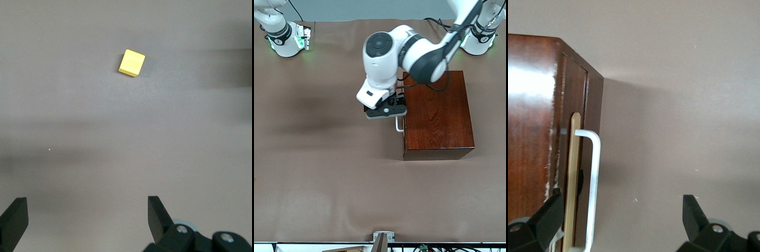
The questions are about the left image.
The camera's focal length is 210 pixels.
Input: how much further does the gripper need to advance to be level with the yellow block at <131, 62>
[A] 17.5cm
[B] 36.5cm
[C] 76.4cm
Output: B
Input: For a straight-on approach to the yellow block at <131, 62>, what lateral and vertical repositioning does the gripper need first?
[A] 8.9cm to the left, 17.5cm down
[B] 8.9cm to the right, 17.5cm up
[C] 8.9cm to the left, 17.5cm up
[D] 8.9cm to the right, 17.5cm down
Output: B
